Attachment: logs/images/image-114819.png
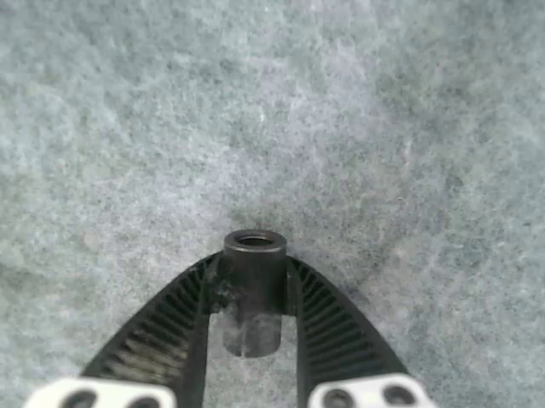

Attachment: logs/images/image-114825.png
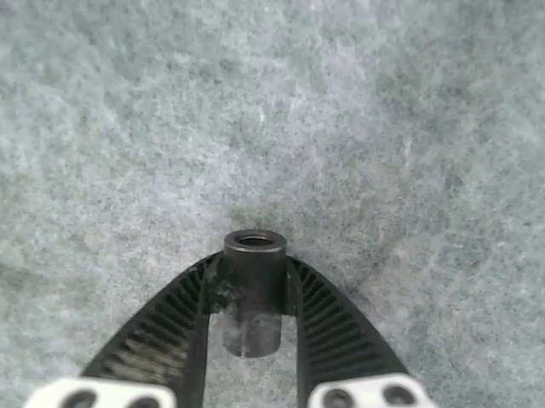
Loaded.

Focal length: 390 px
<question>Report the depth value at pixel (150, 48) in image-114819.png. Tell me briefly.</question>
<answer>4.6 inches, roughly.</answer>
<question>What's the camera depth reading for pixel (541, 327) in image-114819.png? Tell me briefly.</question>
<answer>Looks like 5.7 inches.</answer>
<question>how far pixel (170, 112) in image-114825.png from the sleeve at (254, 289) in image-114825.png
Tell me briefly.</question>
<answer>Around 2.4 inches.</answer>
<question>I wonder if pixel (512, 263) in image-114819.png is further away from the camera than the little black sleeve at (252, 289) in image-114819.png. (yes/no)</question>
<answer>Yes.</answer>
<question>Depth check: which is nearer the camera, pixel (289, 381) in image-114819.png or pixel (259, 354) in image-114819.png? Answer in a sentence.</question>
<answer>That's pixel (259, 354) in image-114819.png.</answer>
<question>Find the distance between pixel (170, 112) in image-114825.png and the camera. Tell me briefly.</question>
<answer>4.7 inches.</answer>
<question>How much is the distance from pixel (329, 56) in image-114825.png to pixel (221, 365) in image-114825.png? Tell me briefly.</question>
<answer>Roughly 4.4 inches in a straight line.</answer>
